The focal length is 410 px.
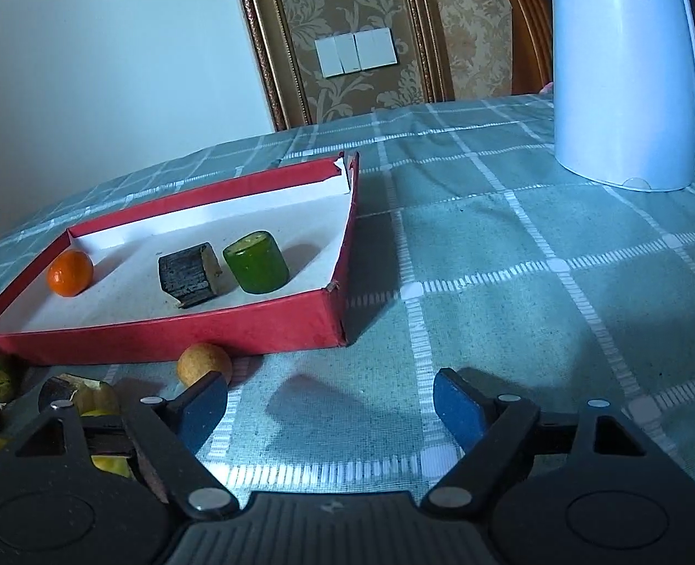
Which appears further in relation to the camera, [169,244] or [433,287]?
[169,244]

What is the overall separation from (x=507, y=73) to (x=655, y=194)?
0.862 m

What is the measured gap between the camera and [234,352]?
0.199 meters

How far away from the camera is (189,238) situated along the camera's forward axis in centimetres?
33.6

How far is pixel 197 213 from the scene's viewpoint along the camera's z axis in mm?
355

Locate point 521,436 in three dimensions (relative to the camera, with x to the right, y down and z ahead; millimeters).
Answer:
(36, 32, 75)

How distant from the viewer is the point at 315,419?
16.5 cm

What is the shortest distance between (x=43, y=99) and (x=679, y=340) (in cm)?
116.9

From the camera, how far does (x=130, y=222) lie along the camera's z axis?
0.365 metres

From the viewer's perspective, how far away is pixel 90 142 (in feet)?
2.680

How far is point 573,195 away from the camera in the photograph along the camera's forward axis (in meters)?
0.279

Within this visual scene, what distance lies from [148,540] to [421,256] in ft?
0.736

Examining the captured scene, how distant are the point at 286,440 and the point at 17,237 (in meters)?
0.702

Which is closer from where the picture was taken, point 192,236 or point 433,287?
point 433,287

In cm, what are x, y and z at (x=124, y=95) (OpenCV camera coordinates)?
(-51.9, -44.0, 78.7)

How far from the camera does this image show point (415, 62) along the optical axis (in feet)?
2.743

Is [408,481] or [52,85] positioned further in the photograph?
[52,85]
